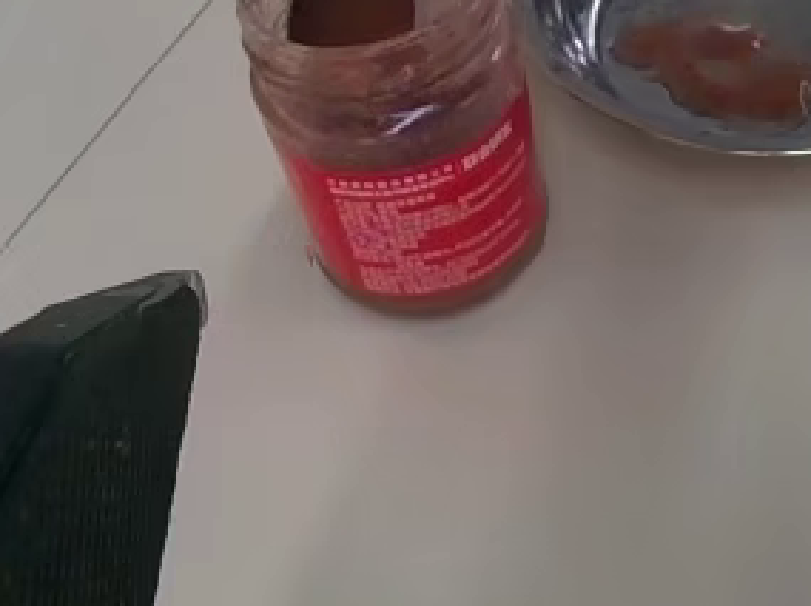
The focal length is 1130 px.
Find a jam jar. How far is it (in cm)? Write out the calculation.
Position in the image: (402, 135)
Edges: (270, 139), (524, 77)
Span in pixels = √((524 - 270)² + (139 - 77)²) = 261 px
Actual span ≈ 5.3 cm
Distance from the camera = focal length × actual span / span in pixels = 1130 × 5.3 / 261 = 22.9 cm
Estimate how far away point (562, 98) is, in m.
0.307
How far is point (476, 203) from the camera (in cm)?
23.7
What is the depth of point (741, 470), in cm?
22.5
